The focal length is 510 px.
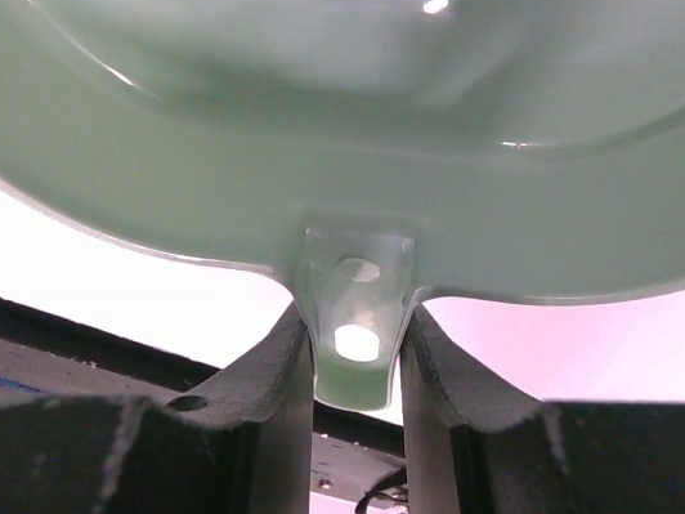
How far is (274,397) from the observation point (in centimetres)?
8.1

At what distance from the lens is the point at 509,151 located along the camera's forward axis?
0.112m

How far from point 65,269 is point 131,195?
0.115m

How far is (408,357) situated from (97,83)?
8.9 cm

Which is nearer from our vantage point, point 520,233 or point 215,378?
point 215,378

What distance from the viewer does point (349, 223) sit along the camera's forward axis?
0.394ft

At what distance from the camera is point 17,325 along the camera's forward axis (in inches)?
9.86

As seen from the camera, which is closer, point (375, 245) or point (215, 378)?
point (215, 378)

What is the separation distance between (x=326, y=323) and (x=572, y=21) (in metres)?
0.084

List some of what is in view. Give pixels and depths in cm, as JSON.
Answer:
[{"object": "dustpan", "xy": [359, 133], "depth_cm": 11.2}]

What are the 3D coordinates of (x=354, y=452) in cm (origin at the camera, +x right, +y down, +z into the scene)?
(0.8, 12.2, 31.5)

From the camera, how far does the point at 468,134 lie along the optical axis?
0.109 m

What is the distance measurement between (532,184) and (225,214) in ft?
0.232

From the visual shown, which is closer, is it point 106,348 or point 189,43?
point 189,43

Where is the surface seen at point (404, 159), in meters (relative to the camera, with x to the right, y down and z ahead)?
(0.015, -0.023, 0.116)

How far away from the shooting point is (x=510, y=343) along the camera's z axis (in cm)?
19.1

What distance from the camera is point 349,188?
0.390ft

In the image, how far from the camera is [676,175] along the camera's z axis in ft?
0.347
